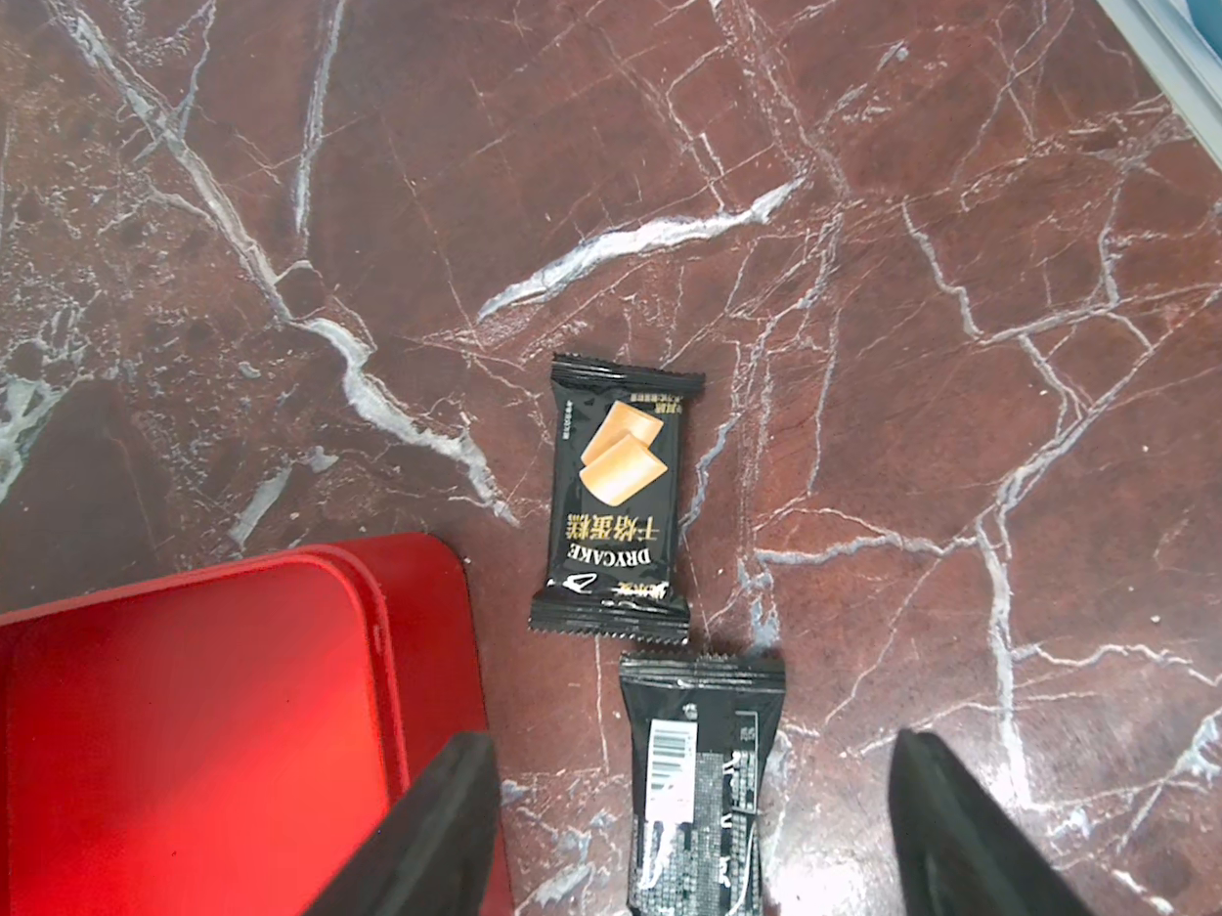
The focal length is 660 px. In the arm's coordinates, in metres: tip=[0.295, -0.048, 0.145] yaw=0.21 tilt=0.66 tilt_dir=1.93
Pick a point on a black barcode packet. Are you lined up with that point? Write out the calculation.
Black barcode packet: at (703, 880)
Where the gripper would land if lowered vertically: (736, 627)
Offset right in the picture ≈ -0.009 m
Offset up in the picture ≈ -0.069 m
Picture right, in the arm's axes = (cos(yaw), sin(yaw)) = (cos(0.21), sin(0.21)) = (0.978, 0.208)
Picture up, in the arm's axes = (-sin(yaw), cos(yaw)) = (-0.208, 0.978)
Move = offset right × picture right + offset up × picture up = -0.009 × (0.978, 0.208) + (-0.069) × (-0.208, 0.978) = (0.006, -0.069) m
Goal = tip + move = (0.295, -0.048) + (0.006, -0.069) = (0.301, -0.117) m
Length of the move = √(0.006² + (-0.069)²) = 0.069 m
Lined up (within 0.02 m)? 0.069 ≥ 0.02, so no
